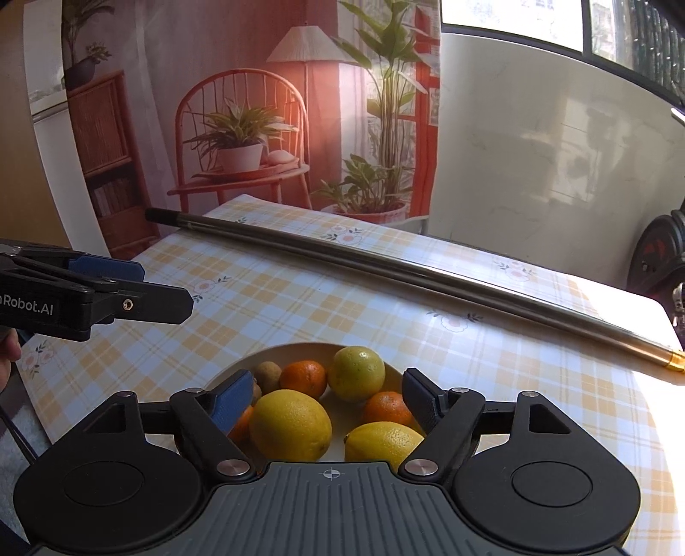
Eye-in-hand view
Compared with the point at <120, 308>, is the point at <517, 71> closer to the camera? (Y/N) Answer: N
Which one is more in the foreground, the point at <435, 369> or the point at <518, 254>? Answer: The point at <435, 369>
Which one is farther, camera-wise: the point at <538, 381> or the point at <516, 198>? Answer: The point at <516, 198>
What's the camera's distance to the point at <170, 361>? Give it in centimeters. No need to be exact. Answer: 32 centimetres
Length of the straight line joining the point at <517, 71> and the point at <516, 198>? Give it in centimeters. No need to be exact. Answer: 57 centimetres
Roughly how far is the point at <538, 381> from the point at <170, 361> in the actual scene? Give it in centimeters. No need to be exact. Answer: 40 centimetres
